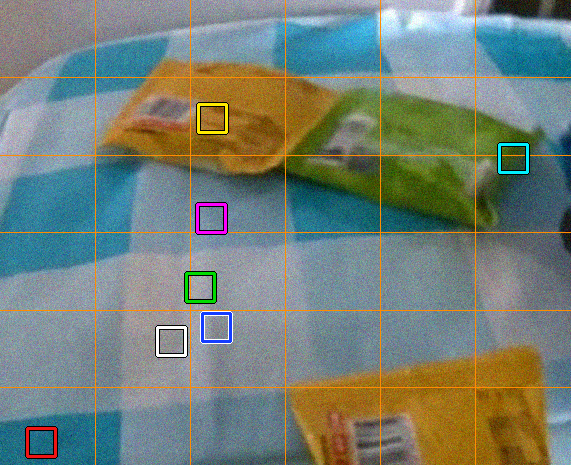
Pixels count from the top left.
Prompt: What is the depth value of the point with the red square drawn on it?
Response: 16.3 centimeters

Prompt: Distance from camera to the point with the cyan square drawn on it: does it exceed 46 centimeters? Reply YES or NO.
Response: NO

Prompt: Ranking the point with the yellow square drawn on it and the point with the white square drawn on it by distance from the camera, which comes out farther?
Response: the point with the yellow square drawn on it

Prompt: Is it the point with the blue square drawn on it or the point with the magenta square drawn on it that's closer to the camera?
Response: the point with the blue square drawn on it

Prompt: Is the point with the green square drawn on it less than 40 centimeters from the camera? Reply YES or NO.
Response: YES

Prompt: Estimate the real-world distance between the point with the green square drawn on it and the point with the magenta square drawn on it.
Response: 3.0 centimeters

